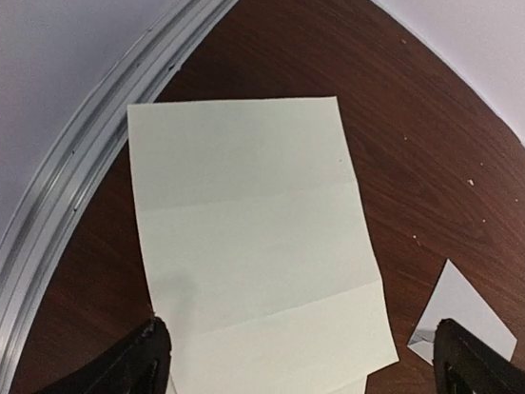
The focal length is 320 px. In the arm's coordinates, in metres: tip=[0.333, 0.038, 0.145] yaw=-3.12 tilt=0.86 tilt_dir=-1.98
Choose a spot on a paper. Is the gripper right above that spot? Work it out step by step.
Paper: pixel (263, 277)
Where the gripper would land: (216, 306)
Offset right in the image ≈ 0.036 m
Offset up in the image ≈ 0.023 m
Image right, in the arm's axes = (cos(yaw), sin(yaw)) = (cos(-3.12), sin(-3.12)) = (-1.000, -0.022)
Image up, in the arm's axes = (-sin(yaw), cos(yaw)) = (0.022, -1.000)
Move = offset right · image right + offset up · image up = 0.036 · (-1.000, -0.022) + 0.023 · (0.022, -1.000) = (-0.035, -0.024) m
New position = tip + move = (0.333, 0.038) + (-0.035, -0.024) = (0.298, 0.014) m
Length of the move = √((-0.035)² + (-0.024)²) = 0.042 m
Lined up (within 0.02 m)? 0.042 ≥ 0.02, so no
